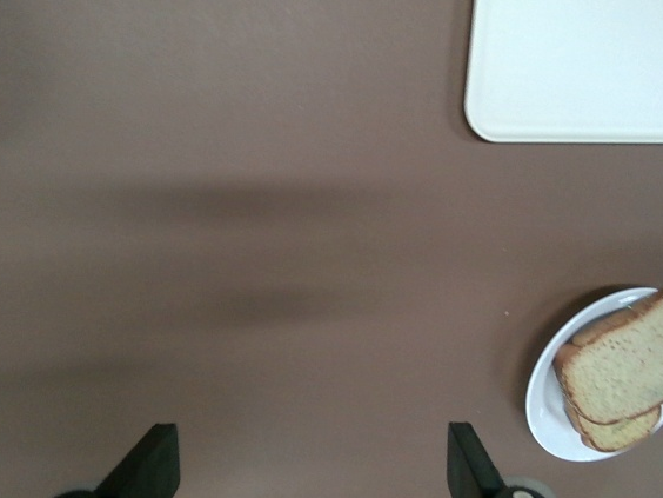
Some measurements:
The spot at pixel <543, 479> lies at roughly 0.566 metres from the camera.
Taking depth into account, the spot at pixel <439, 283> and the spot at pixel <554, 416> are 0.231 metres apart.
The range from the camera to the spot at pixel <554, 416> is 0.513 metres.
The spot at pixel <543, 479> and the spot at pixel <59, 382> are 0.566 metres apart.
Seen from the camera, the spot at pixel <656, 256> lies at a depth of 0.492 metres.
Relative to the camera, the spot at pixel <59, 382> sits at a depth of 0.399 metres.
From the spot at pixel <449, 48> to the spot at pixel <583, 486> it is 0.578 metres.
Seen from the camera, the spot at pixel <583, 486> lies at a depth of 0.587 metres.
